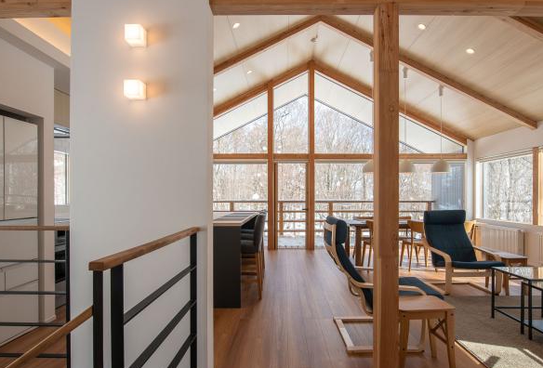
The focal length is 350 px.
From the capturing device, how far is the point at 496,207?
22.1 ft

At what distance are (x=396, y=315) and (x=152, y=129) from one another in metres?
1.93

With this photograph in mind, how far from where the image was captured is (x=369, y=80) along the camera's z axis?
7.13 metres

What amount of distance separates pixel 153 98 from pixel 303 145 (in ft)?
17.8

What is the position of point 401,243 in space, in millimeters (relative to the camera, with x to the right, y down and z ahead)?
(2396, 1087, 6273)

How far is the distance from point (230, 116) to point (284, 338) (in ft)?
18.0

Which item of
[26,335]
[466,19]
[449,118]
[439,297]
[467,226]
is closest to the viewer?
[439,297]

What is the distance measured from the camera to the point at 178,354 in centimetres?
190

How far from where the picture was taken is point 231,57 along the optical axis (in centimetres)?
623

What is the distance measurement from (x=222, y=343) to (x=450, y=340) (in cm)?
173

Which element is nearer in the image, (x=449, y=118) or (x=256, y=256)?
(x=256, y=256)

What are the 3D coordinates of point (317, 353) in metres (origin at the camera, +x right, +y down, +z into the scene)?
(0.35, 1.28, 2.61)

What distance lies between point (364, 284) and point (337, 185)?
203 inches

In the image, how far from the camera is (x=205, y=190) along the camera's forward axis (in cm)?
231

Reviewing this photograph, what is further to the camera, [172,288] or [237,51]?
[237,51]

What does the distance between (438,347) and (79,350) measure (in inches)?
104

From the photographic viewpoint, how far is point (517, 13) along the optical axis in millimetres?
2270

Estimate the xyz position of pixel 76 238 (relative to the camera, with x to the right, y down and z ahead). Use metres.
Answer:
(-1.24, 0.35, 2.39)

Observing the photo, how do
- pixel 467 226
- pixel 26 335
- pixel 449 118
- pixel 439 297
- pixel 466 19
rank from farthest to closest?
pixel 449 118
pixel 467 226
pixel 466 19
pixel 26 335
pixel 439 297

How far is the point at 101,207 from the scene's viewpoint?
7.80 feet

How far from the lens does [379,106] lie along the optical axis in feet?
7.09

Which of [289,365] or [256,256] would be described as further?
[256,256]

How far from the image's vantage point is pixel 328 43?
21.8 feet
